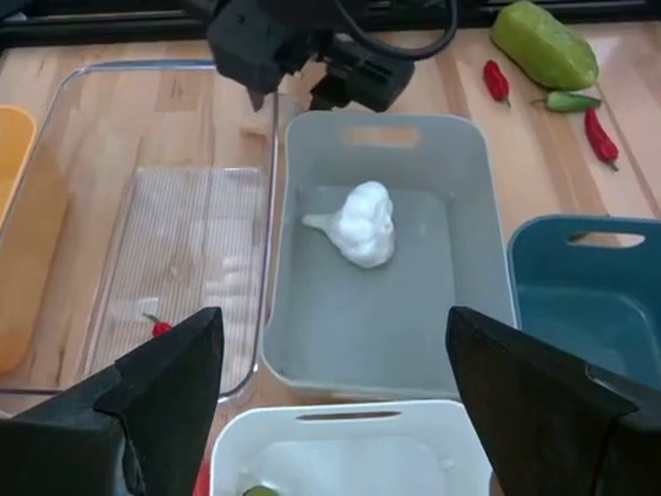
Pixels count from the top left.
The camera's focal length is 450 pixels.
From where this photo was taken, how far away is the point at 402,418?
approx. 0.247 meters
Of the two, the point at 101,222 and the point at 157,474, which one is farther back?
the point at 101,222
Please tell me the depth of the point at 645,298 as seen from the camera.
approx. 0.338 meters
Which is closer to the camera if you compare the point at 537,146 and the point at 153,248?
the point at 153,248
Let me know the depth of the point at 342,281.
approx. 0.340 meters
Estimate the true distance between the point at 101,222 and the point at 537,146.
approx. 0.388 meters
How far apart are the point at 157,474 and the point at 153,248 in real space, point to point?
approx. 0.306 meters
